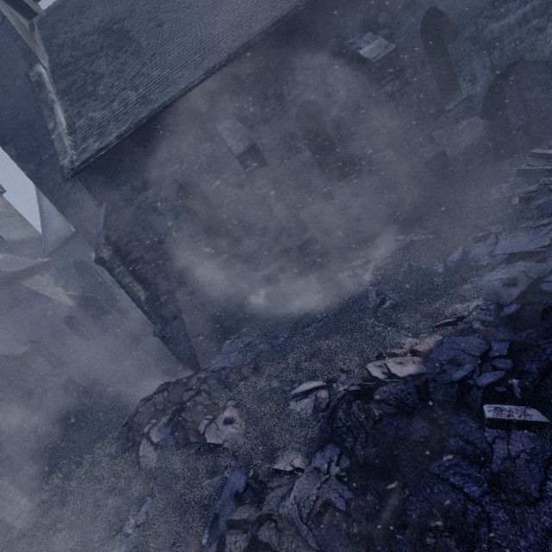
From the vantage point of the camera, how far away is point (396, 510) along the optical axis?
10.6ft

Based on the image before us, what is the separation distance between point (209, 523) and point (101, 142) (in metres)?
9.06

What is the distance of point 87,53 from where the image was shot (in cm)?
895

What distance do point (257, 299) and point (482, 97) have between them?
9390 millimetres

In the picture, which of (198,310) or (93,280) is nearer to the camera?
(198,310)

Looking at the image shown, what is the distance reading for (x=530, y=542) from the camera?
2459 millimetres

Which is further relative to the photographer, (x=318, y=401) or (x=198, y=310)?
(x=198, y=310)

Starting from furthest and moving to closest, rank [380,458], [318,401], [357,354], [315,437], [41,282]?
[41,282]
[357,354]
[318,401]
[315,437]
[380,458]

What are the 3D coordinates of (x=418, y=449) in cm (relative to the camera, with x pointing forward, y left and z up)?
(342, -177, -215)

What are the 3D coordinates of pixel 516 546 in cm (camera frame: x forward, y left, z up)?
(247, -215, -242)

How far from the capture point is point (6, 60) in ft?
29.8

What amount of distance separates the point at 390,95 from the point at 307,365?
24.0 feet

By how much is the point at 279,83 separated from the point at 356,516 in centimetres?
966

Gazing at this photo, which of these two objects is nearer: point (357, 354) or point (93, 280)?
point (357, 354)

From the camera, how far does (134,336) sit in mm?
18172

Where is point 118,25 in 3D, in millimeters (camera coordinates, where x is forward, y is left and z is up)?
(8906, 5079, 8085)

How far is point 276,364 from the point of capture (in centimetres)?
694

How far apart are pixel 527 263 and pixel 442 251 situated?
2128mm

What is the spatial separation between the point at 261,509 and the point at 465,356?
3.80 meters

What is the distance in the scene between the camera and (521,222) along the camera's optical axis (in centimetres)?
627

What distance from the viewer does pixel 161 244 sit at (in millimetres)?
8883

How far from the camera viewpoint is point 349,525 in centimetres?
332

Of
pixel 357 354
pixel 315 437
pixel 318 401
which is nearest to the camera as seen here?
pixel 315 437
